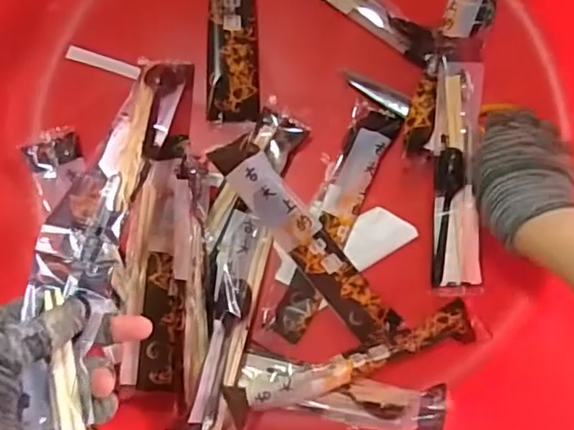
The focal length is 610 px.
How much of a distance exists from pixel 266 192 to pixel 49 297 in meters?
0.198

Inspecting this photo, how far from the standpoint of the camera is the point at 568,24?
0.544 metres

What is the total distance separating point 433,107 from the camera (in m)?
0.541

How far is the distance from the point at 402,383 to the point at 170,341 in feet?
0.689

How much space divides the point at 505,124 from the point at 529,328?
0.184 m

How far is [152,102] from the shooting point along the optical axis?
0.527 m

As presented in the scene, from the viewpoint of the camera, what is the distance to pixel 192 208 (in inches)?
20.70

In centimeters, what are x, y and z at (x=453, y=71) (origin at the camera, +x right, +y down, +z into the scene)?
(15.1, -13.0, 53.5)

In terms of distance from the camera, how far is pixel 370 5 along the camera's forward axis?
56.6 centimetres

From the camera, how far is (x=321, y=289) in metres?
0.545

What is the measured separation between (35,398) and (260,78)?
340 mm

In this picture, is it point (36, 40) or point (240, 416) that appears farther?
point (36, 40)

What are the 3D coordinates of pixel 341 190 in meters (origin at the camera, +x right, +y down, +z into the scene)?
(0.051, -0.023, 0.550)

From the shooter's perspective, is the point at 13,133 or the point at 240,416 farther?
the point at 13,133

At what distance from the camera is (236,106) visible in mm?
563

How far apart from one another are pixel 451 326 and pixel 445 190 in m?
0.122

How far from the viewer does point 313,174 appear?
56.1cm

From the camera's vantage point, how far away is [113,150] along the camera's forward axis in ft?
1.501

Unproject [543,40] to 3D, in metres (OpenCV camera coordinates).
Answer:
(0.240, -0.163, 0.549)

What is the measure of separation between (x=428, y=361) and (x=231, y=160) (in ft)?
0.840
